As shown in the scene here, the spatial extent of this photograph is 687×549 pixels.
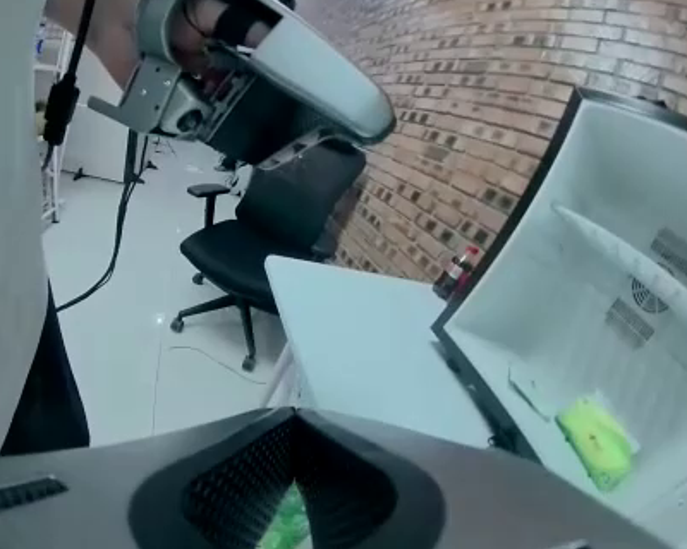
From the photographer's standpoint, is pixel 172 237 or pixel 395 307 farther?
pixel 172 237

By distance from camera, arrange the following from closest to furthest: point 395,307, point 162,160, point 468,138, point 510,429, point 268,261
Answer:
1. point 510,429
2. point 268,261
3. point 395,307
4. point 468,138
5. point 162,160

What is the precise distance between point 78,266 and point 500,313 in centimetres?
178.6

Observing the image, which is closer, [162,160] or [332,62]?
[332,62]

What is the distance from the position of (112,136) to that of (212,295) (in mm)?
1944

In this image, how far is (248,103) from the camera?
0.414 ft

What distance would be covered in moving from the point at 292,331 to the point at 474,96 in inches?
38.75

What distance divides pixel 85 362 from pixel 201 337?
52.2cm

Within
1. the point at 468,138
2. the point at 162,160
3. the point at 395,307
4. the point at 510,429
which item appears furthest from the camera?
the point at 162,160

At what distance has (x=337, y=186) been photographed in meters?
1.181

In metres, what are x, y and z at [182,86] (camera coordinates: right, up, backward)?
(-0.083, 0.104, -0.104)

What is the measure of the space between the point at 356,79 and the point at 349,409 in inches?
11.52

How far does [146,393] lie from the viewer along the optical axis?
73.3cm

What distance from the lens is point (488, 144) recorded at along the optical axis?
739mm

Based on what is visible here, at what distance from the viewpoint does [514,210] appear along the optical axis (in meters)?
0.360

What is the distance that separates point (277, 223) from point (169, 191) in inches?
71.27

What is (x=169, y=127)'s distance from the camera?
11.8cm

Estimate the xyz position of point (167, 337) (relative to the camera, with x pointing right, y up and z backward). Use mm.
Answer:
(-783, -288, -969)

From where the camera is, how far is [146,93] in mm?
99

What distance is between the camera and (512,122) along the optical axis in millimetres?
669

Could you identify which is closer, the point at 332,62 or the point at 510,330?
the point at 332,62

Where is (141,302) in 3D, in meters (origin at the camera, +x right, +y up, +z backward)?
(-0.988, -0.143, -1.027)

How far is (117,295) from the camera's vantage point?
3.206 ft
